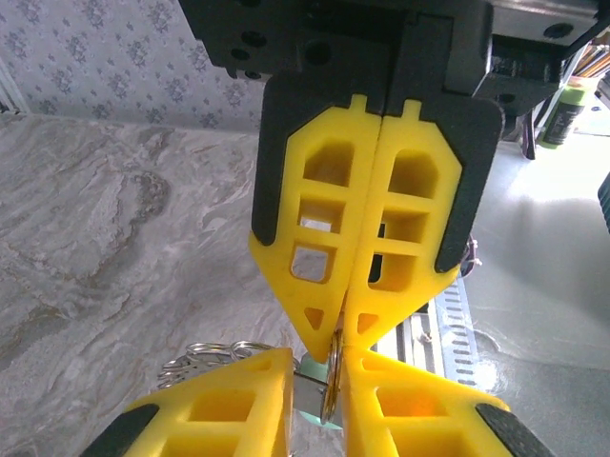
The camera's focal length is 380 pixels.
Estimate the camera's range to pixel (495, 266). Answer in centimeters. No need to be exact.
49
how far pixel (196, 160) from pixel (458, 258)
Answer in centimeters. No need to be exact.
59
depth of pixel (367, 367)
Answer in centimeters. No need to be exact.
8
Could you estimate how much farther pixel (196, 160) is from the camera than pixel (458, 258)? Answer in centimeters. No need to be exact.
53
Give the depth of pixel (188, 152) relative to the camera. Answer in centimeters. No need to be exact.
63
